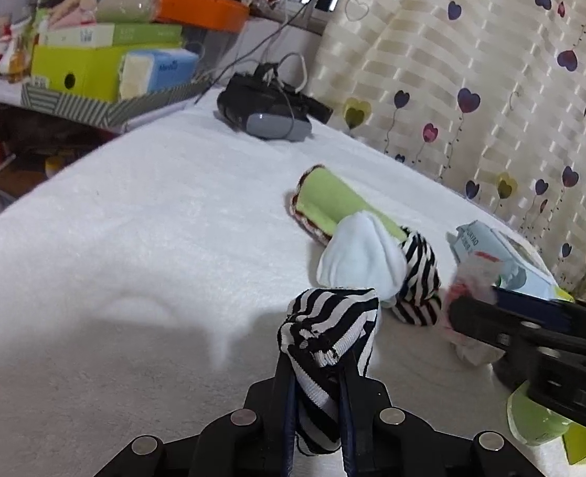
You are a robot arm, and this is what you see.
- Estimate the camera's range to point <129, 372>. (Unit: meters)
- 0.139 m
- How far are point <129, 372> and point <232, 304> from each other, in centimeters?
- 8.0 cm
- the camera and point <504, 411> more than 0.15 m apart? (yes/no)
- yes
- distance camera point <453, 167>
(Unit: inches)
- 30.3 in
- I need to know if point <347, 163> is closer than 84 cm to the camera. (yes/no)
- yes
